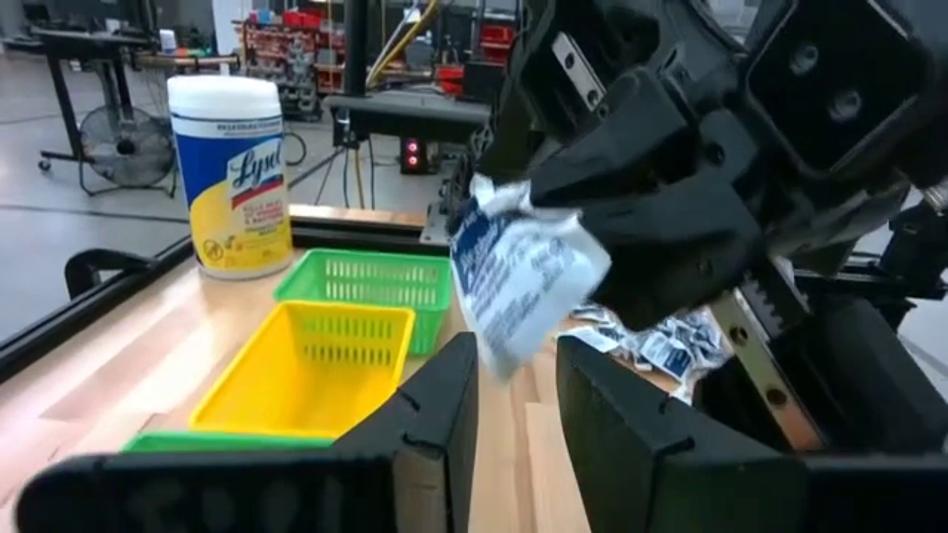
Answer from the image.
<question>How big is the gap between the gripper tips and the thin white packet @ <531, 264>?</question>
<answer>2.1 cm.</answer>
<question>Exercise: find the lateral displacement from the fingertips to the yellow bin @ <311, 376>.</question>
<answer>15.0 cm left.</answer>
<question>How far is the yellow bin @ <311, 376> displaced vertically from the end effector's aim, in the end effector frame?</question>
<answer>16.4 cm down.</answer>
<question>How deep is the yellow bin @ <311, 376> relative to the fingertips, in the gripper's pointing direction?</question>
<answer>24.7 cm.</answer>
